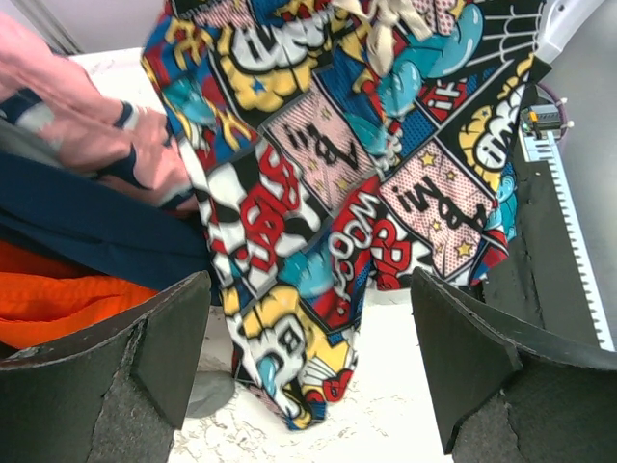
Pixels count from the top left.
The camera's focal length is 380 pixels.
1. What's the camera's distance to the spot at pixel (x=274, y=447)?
16.7 inches or so.
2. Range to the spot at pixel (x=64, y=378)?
I'd say 2.5 inches.
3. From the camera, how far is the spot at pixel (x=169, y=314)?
Around 4.2 inches.
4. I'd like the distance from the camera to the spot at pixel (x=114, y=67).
Maybe 28.1 inches.
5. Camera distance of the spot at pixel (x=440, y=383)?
4.5 inches.
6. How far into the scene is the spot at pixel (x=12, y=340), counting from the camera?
About 8.6 inches.
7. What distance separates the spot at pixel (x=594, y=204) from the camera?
18.7 inches or so.
